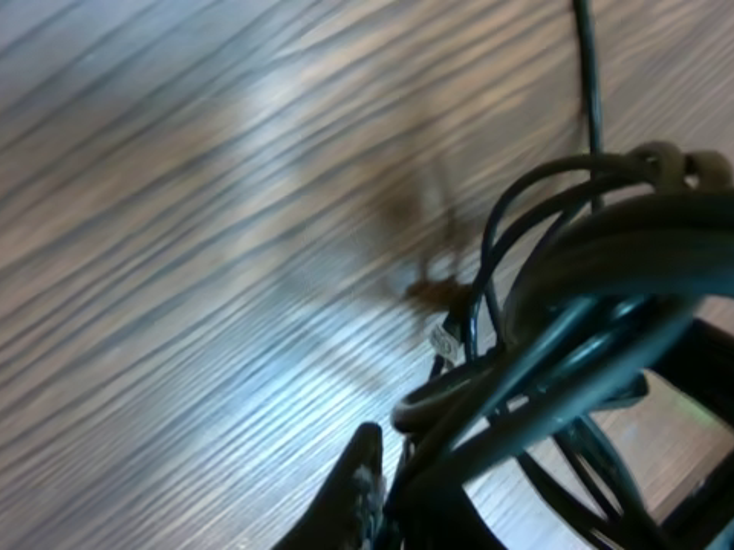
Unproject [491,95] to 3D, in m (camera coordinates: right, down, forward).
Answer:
(0.044, -0.063, 0.172)

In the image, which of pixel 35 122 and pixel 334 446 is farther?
pixel 334 446

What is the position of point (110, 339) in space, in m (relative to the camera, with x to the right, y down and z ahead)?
(-0.074, 0.019, 0.149)

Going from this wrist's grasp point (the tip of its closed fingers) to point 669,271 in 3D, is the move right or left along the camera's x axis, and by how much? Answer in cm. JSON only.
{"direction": "right", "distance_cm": 3.0}

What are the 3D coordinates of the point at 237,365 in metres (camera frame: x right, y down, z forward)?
(-0.042, 0.030, 0.167)

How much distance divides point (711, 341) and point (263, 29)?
0.430 ft

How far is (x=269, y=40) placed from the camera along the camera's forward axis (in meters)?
0.140

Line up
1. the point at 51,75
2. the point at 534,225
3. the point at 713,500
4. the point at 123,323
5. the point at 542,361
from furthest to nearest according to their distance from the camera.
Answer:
the point at 713,500
the point at 534,225
the point at 123,323
the point at 51,75
the point at 542,361

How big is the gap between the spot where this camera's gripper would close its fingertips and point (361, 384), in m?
0.094

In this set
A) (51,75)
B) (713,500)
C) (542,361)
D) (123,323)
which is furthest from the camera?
(713,500)

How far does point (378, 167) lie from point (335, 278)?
4.0cm

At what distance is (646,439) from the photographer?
0.919 ft

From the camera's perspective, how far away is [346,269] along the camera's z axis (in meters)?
0.171

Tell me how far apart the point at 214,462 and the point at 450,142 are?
0.137 m

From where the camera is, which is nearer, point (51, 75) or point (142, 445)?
point (51, 75)

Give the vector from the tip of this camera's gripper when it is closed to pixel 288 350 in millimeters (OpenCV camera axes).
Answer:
(-32, -8, 77)

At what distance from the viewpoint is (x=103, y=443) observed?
6.19 inches

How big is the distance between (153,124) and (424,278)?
10.1 cm

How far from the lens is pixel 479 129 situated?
6.85 inches

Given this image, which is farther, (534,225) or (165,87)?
(534,225)

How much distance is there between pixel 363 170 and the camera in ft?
0.532

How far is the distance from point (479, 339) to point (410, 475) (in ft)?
0.438

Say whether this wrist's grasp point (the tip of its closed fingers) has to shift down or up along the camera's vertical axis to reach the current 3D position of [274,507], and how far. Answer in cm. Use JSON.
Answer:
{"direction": "down", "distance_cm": 5.5}

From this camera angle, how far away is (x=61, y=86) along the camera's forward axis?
0.126m

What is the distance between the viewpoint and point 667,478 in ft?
1.001

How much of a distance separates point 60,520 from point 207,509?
1.73 inches

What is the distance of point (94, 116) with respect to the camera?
130 millimetres
